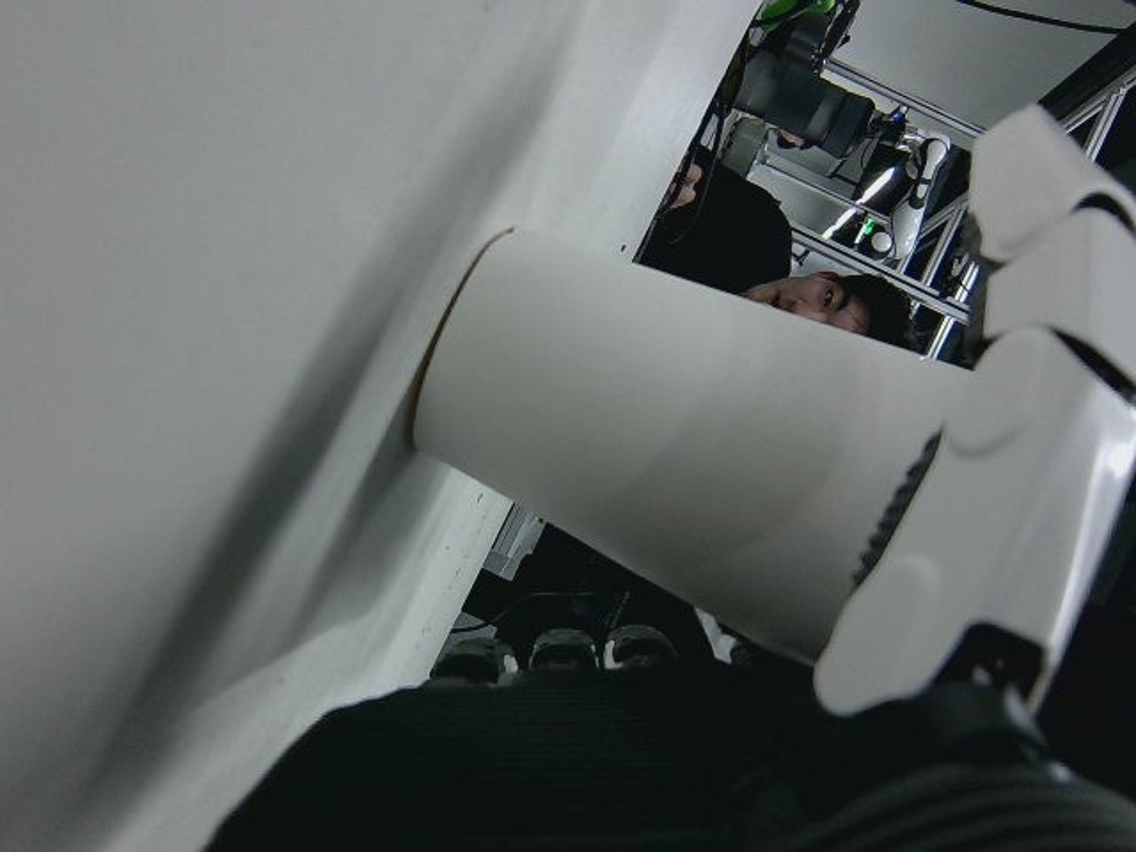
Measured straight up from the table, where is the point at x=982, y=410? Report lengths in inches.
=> It's 3.0in up.
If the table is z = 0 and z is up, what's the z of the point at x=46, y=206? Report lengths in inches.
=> It's 0.0in up.
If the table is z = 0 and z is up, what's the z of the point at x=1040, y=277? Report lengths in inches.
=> Its height is 3.0in.
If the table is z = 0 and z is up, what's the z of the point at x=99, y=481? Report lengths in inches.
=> Its height is 0.0in.
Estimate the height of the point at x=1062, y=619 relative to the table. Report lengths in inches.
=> Its height is 3.5in.
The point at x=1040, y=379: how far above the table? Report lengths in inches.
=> Its height is 3.1in.
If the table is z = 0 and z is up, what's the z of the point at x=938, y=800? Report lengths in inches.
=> It's 3.3in up.
